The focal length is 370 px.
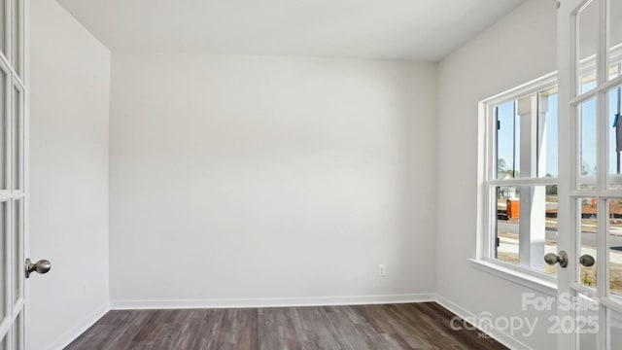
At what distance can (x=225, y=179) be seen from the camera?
3771mm

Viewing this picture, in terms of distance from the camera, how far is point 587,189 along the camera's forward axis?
4.24 feet

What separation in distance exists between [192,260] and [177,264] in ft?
0.52

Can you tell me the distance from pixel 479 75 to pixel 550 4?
86 cm

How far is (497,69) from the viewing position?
9.82 feet

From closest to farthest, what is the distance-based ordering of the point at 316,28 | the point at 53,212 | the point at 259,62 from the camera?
the point at 53,212 → the point at 316,28 → the point at 259,62

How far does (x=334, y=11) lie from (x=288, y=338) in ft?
8.61

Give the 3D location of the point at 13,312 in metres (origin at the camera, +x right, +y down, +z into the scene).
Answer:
(-0.89, 0.41, 1.10)

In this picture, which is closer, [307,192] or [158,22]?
[158,22]

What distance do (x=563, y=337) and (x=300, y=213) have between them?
2665 mm

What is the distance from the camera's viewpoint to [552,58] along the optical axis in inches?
95.0

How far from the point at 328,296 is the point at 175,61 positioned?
2872mm

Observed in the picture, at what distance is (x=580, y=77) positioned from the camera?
4.42 ft

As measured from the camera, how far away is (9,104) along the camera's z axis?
109 cm

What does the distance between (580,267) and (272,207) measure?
112 inches

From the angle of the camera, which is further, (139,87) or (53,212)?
(139,87)

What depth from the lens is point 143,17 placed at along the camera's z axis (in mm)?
2963

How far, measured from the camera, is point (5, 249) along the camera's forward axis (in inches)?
42.8

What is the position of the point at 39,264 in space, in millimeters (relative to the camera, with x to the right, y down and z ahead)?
(-877, 290, 1188)

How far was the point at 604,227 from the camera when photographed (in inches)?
47.2

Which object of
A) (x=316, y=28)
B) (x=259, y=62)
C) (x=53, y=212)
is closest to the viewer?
(x=53, y=212)

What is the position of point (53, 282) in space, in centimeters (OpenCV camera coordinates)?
(-187, 78, 267)
